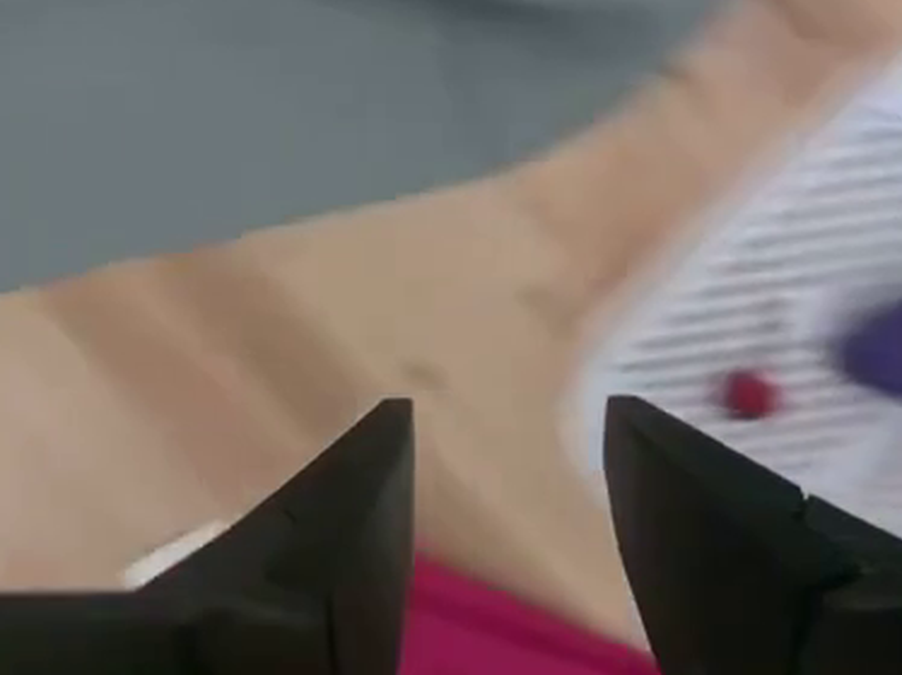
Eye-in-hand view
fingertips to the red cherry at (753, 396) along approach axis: 18.5 cm
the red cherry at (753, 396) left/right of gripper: right
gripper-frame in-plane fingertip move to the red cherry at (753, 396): right by 11.8 cm; down by 9.6 cm
